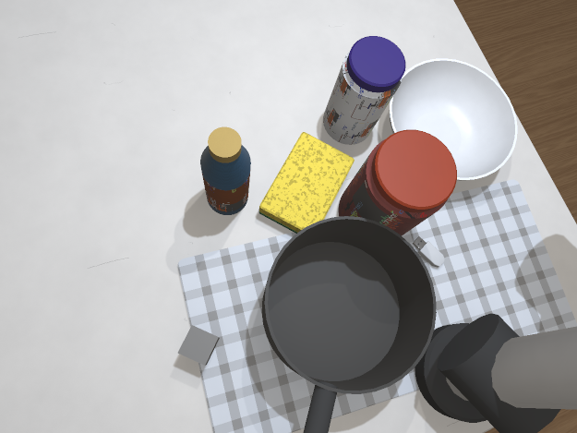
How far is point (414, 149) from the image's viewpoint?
0.428 metres

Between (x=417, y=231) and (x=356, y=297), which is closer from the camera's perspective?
(x=356, y=297)

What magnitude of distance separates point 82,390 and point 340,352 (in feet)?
0.902

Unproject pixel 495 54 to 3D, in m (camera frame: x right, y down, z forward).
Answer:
(0.758, -0.592, 1.643)

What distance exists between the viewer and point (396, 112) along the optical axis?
0.585m

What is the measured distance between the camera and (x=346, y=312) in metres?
0.524

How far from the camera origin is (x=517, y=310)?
21.71 inches

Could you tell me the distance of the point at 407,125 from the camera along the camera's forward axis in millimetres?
604

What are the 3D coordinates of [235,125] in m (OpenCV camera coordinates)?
(-0.066, -0.116, 0.582)

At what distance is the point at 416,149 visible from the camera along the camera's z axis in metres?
0.428

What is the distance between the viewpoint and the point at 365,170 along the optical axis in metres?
0.442

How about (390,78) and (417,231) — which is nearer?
(390,78)

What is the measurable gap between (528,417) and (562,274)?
0.249m

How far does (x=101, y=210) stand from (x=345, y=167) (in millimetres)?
291

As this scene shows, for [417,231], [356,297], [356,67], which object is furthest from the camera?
[417,231]

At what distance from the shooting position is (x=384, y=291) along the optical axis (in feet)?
1.758

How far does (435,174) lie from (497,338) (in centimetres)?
16.0
